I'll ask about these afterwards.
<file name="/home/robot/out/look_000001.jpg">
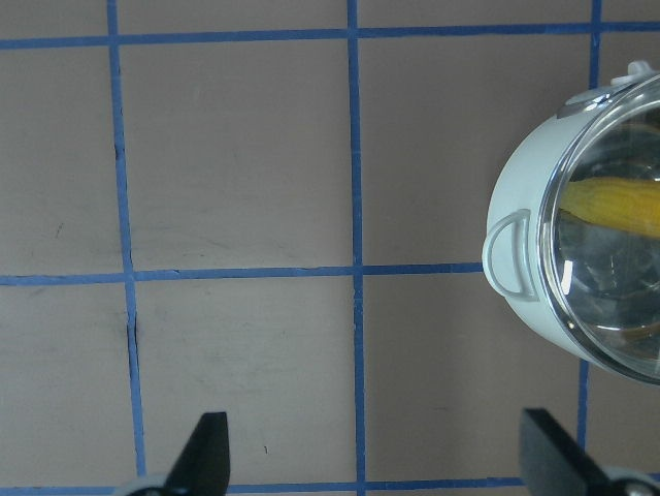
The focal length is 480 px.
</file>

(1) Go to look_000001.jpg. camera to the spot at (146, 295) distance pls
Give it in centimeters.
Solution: The spot at (146, 295) is at a depth of 50.0 cm.
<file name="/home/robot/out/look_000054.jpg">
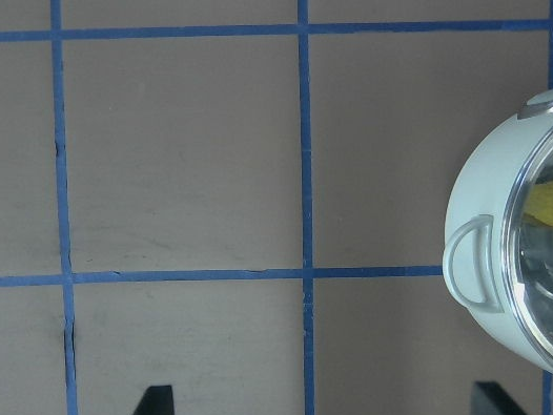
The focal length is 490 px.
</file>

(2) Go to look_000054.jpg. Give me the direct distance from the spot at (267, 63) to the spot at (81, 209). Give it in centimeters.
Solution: The distance separating the spot at (267, 63) and the spot at (81, 209) is roughly 23.1 cm.
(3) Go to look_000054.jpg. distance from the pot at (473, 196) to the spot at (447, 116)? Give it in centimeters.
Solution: As the crow flies, the pot at (473, 196) to the spot at (447, 116) is 10.9 cm.
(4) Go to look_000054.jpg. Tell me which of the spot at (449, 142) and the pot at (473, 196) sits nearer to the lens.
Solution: Looking at the spot at (449, 142) and the pot at (473, 196), the camera sits closer to the pot at (473, 196).
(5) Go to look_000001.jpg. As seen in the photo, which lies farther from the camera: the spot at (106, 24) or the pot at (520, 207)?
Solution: Comparing the pot at (520, 207) and the spot at (106, 24), the more distant object is the spot at (106, 24).
